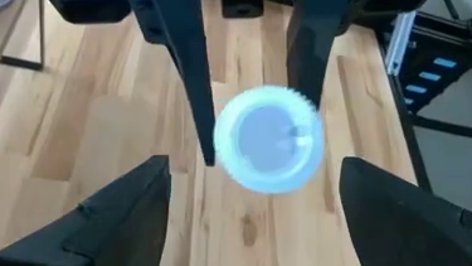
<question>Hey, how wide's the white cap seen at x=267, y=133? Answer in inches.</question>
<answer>roughly 1.2 in</answer>
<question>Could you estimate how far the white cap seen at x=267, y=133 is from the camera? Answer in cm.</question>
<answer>roughly 10.9 cm</answer>
